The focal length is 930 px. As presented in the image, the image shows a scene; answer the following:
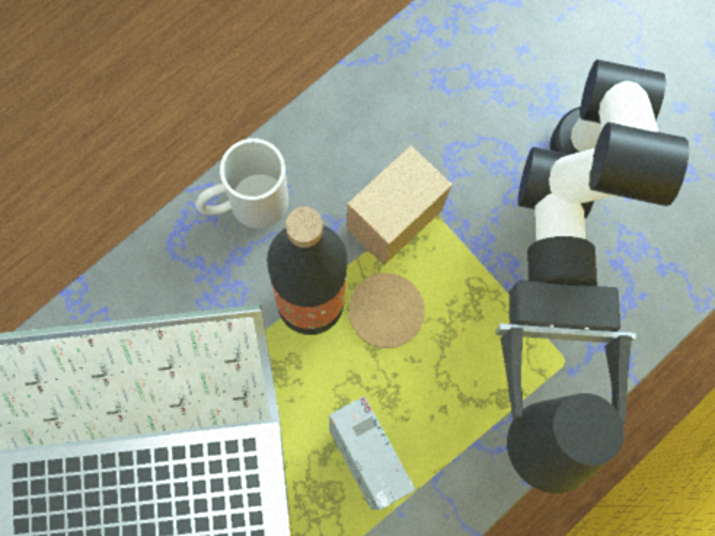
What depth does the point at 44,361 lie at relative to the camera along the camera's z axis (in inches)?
34.70

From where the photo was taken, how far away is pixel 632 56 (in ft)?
3.76

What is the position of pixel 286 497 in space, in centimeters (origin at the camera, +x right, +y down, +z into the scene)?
(-7.6, 24.2, 99.1)

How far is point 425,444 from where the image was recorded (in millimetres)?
1021

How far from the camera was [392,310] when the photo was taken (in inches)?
41.41

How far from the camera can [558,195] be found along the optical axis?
941 mm

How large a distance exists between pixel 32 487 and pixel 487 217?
585 millimetres

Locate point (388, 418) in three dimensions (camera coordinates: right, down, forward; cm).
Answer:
(3.3, 16.4, 102.6)

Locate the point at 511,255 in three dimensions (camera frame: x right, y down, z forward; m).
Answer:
(0.176, -0.014, 1.079)

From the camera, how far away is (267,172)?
108.0 cm

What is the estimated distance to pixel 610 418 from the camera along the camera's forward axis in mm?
843

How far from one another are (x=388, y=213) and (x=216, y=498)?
1.155ft

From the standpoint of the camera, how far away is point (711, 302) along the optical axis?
1.07m

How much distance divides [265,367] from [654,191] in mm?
402

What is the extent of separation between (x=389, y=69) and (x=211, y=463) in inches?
20.08

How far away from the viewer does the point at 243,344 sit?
0.90 m
